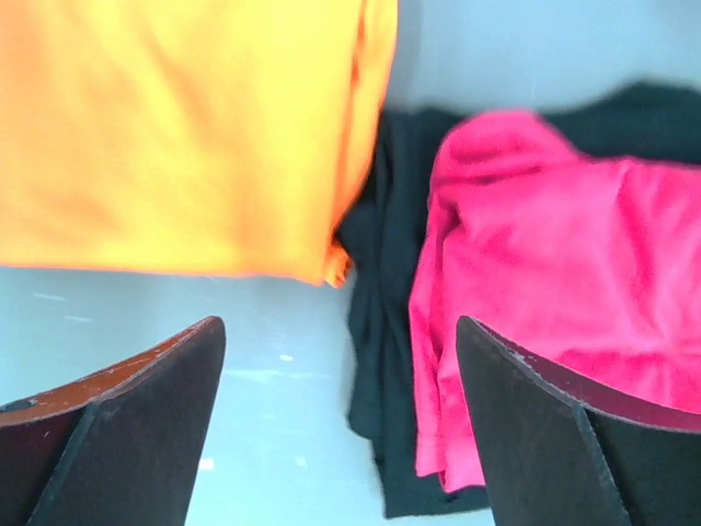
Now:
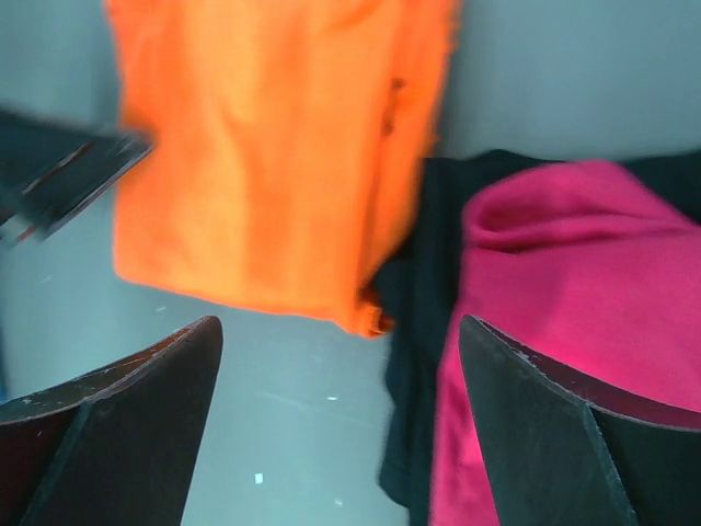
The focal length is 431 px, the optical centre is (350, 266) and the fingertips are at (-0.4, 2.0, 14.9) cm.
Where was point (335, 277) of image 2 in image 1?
[305, 228]
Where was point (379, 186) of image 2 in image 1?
[349, 136]
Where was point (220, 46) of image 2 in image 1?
out of view
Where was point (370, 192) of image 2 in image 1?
[342, 140]
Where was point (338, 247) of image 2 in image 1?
[309, 196]
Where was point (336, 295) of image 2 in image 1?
[305, 246]
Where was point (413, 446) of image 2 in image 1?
[385, 378]
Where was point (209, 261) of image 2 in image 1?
[144, 225]
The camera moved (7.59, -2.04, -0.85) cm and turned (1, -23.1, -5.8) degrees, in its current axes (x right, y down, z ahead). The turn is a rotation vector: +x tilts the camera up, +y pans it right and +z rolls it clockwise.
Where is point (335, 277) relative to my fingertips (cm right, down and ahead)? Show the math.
Same point in image 1: (305, 228)
Lens distortion: small
With the camera's turn undone = (305, 228) rotated by (-1, 23.1, 5.8) degrees = (487, 239)
Disparity in x = 487 - 335 = 152 px
Pixels from centre = 487 - 350 = 137 px
Depth = (focal length * move right - pixels from centre * move ahead) / disparity = (431 * 7.59 - 137 * (-0.85)) / 152 = (3271.29 - (-116.45)) / 152 = 3387.74 / 152 = 22.3 cm
Right of the camera = (x - centre x) * depth / focal length = (335 - 350) * 22.3 / 431 = -0.8 cm
Down from the camera = (y - centre y) * depth / focal length = (277 - 266) * 22.3 / 431 = 0.6 cm
From the fingertips = (right, down, depth) - fingertips = (-0.8, 0.6, 22.3) - (-0.4, 2.0, 14.9) = (-0.4, -1.4, 7.4) cm
Would closing now pinch that exact spot? no
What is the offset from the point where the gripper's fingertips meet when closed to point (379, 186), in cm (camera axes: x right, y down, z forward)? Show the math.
Same point in image 1: (349, 136)
Lens distortion: small
With the camera's turn undone = (349, 136) rotated by (-1, 23.1, 5.8) degrees = (547, 143)
Disparity in x = 547 - 379 = 168 px
Pixels from centre = 547 - 350 = 197 px
Depth = (focal length * move right - pixels from centre * move ahead) / disparity = (431 * 7.59 - 197 * (-0.85)) / 168 = (3271.29 - (-167.45)) / 168 = 3438.74 / 168 = 20.5 cm
Right of the camera = (x - centre x) * depth / focal length = (379 - 350) * 20.5 / 431 = 1.4 cm
Down from the camera = (y - centre y) * depth / focal length = (186 - 266) * 20.5 / 431 = -3.8 cm
From the fingertips = (right, down, depth) - fingertips = (1.4, -3.8, 20.5) - (-0.4, 2.0, 14.9) = (1.8, -5.8, 5.6) cm
Would closing now pinch that exact spot? no
